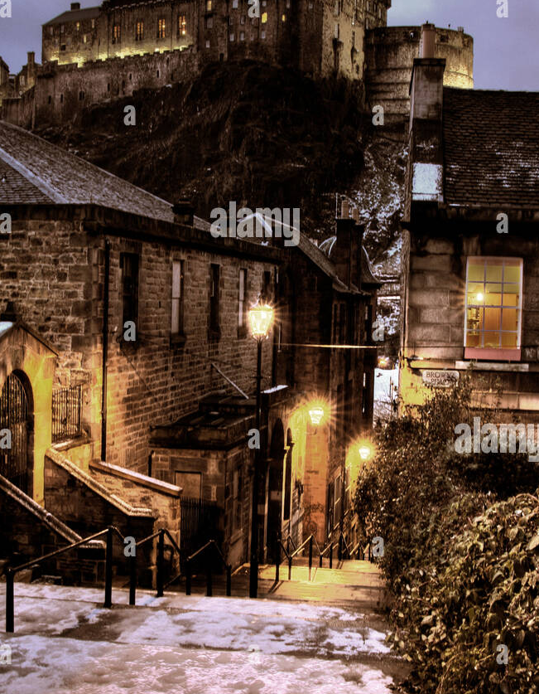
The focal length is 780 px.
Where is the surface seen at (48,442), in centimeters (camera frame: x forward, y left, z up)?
(1290, 361, -153)

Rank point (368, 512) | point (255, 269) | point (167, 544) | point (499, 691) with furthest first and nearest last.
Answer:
point (255, 269) > point (167, 544) > point (368, 512) > point (499, 691)

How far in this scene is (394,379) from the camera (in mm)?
48423

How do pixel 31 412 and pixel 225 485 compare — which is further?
pixel 225 485

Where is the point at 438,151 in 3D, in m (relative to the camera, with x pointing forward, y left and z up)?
(14.80, -3.27, 3.77)

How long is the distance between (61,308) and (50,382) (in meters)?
1.43

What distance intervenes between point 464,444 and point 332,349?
18570 millimetres

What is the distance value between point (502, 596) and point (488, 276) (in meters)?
10.1

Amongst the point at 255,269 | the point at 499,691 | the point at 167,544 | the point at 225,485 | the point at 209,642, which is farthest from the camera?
the point at 255,269

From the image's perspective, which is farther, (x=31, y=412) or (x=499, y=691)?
(x=31, y=412)

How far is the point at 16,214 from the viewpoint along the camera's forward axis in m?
13.9

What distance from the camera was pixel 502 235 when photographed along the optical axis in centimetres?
1386

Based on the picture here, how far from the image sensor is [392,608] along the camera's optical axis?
27.3ft

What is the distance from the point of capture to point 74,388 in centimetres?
1397

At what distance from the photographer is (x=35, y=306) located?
45.8 feet

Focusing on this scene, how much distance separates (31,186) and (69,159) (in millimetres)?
5883

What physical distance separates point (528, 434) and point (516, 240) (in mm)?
3384

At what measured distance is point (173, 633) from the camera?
705 centimetres

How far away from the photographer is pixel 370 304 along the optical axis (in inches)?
1379

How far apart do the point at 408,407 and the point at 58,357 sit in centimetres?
618

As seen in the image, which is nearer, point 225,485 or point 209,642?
point 209,642

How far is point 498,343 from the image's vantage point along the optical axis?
14.1 meters

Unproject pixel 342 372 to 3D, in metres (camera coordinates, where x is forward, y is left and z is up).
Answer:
(30.73, -2.84, -0.96)
